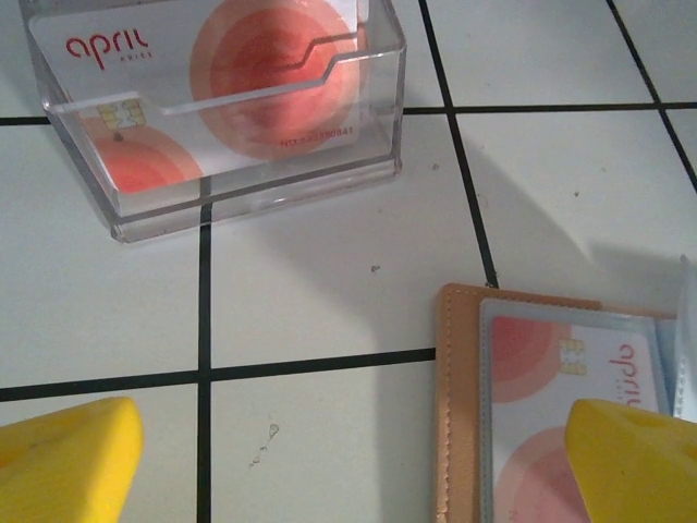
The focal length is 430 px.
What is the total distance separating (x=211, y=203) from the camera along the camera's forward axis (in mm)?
155

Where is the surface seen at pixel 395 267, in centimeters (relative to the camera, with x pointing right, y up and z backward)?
(1.7, -0.1, -15.2)

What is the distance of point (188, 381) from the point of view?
0.432 ft

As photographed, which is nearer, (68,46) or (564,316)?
(68,46)

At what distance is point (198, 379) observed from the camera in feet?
0.43

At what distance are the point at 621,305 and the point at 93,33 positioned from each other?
187 millimetres

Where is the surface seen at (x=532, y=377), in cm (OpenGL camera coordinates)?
(6.1, -3.7, -14.1)

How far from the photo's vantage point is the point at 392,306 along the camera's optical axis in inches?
5.78

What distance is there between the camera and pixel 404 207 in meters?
0.16

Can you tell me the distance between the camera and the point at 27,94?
165 mm

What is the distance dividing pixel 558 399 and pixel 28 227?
0.609ft

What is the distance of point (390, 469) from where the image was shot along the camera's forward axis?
12.8 cm

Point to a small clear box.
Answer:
(218, 109)

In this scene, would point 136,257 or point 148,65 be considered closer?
point 148,65

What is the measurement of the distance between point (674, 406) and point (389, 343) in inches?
3.74

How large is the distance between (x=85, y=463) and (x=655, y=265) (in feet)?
0.62

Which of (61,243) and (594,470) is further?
(61,243)

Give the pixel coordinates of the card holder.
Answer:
[457, 414]

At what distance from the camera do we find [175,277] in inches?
5.65

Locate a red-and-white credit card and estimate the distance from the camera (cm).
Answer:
[545,381], 14.0 cm
